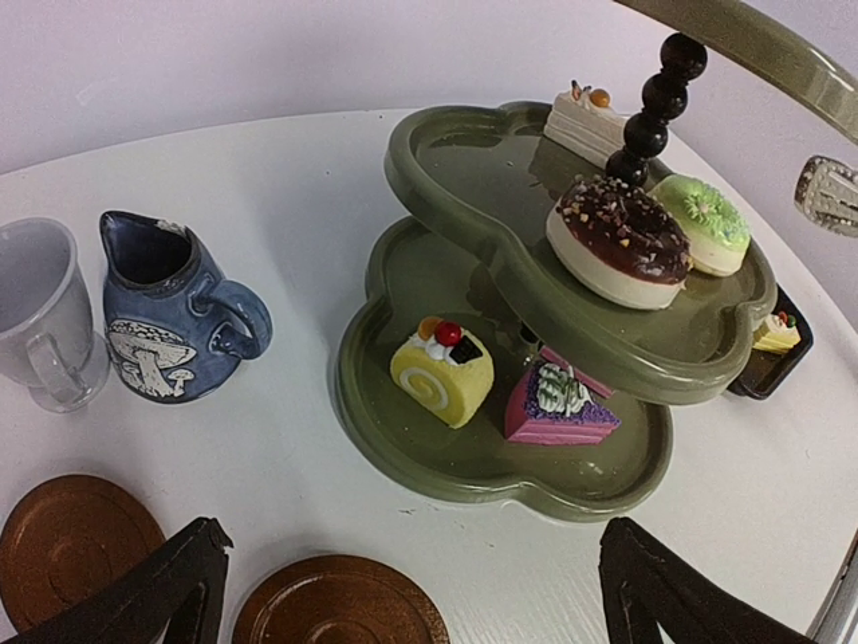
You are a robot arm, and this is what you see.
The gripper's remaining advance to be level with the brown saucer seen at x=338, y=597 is 5.7 centimeters.
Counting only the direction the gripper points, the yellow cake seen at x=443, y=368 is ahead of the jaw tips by 15.4 centimeters.
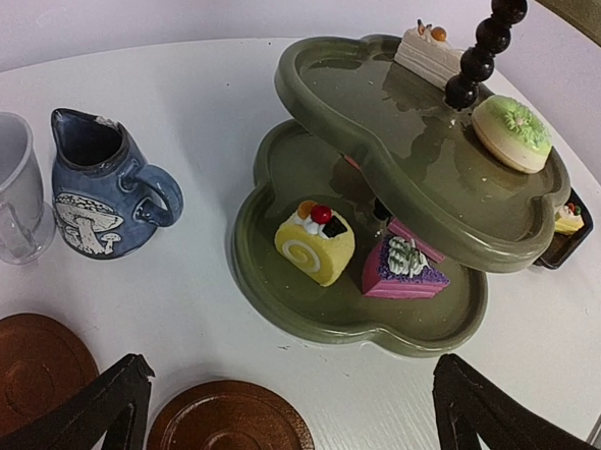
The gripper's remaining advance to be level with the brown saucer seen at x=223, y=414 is 5.4 centimeters.
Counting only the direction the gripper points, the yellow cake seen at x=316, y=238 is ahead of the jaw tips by 15.0 centimeters.
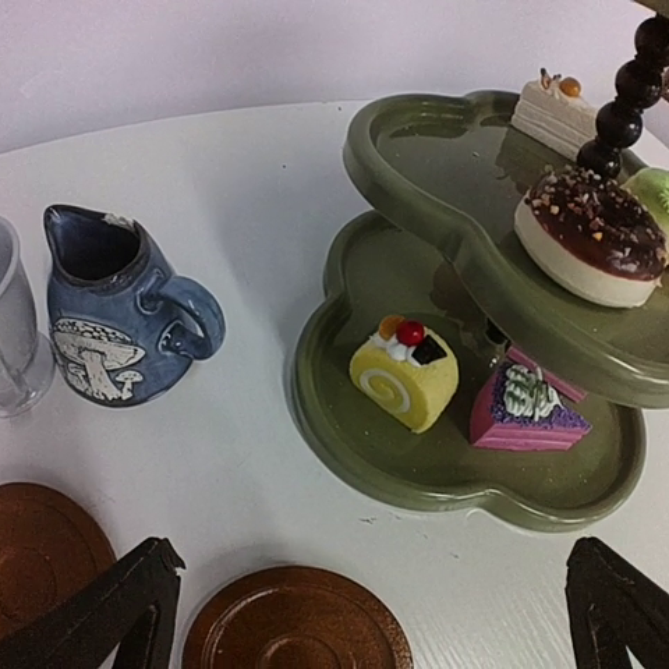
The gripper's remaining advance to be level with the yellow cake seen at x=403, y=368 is 15.4 centimeters.
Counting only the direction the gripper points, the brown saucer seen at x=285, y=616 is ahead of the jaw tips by 5.7 centimeters.
